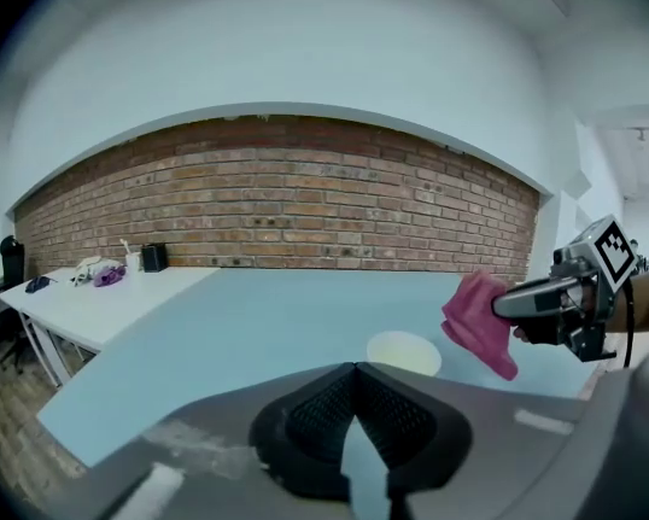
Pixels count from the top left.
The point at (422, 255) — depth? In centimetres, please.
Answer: I'd say 79.3 centimetres.
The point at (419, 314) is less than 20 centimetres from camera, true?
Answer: No
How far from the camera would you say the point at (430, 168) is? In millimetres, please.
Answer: Depth: 706 millimetres.
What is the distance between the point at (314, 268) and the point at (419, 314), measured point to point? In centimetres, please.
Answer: It's about 48.2 centimetres.
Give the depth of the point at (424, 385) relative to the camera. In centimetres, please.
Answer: Somewhere near 6.6 centimetres.
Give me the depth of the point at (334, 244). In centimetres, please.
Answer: The depth is 76.7 centimetres.
